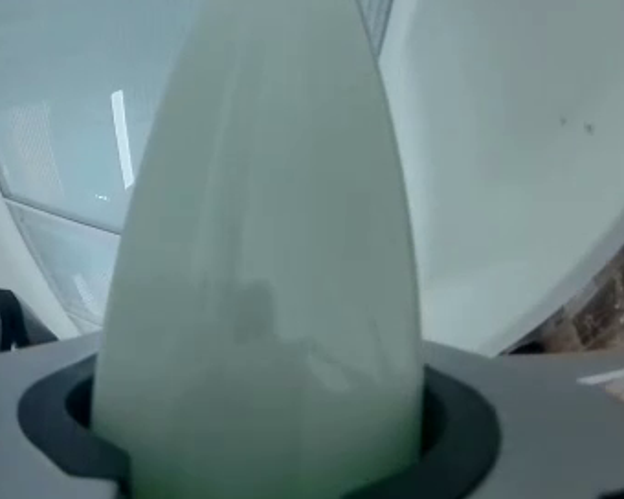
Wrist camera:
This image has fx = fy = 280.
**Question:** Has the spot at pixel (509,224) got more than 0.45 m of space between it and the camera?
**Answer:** no

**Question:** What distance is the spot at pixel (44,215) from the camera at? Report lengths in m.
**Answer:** roughly 0.939 m

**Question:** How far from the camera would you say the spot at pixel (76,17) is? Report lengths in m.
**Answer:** roughly 0.414 m

